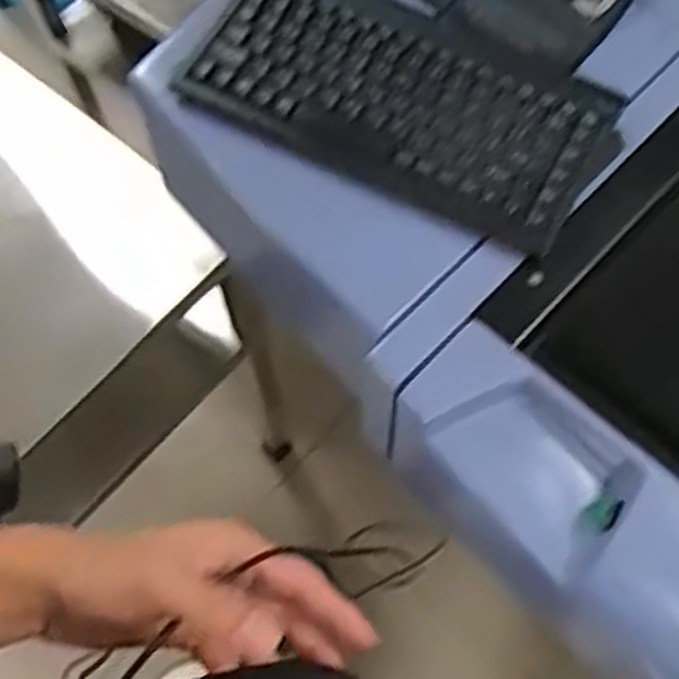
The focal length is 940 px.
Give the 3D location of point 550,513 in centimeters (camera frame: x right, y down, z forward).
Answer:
(13.6, 11.3, 60.4)

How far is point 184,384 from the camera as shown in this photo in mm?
1065

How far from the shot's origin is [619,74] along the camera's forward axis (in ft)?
2.305

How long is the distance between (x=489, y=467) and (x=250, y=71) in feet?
1.091

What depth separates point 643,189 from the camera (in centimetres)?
65.6

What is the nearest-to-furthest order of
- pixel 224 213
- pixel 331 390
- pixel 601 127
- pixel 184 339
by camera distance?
pixel 601 127
pixel 224 213
pixel 184 339
pixel 331 390

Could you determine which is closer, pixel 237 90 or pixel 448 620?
pixel 237 90

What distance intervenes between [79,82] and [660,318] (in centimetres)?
100.2

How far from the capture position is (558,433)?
604mm

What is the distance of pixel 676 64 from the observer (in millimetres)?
709

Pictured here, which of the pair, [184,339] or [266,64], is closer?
[266,64]

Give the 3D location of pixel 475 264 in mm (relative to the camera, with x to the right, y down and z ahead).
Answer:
(92, -51, 631)

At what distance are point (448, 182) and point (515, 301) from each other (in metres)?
0.095

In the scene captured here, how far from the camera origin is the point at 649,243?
2.100 feet

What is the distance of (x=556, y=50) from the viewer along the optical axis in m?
0.702

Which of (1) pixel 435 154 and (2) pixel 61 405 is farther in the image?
(2) pixel 61 405

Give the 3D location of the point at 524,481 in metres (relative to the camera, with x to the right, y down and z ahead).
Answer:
(0.120, 0.092, 0.605)

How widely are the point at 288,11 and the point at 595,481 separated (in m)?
0.406

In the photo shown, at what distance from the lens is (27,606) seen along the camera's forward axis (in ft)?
1.416

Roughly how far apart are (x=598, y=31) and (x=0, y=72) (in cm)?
69.8

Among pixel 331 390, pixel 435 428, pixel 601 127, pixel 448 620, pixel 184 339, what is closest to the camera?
pixel 435 428

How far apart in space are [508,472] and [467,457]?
0.029m

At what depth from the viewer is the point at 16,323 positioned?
0.957m
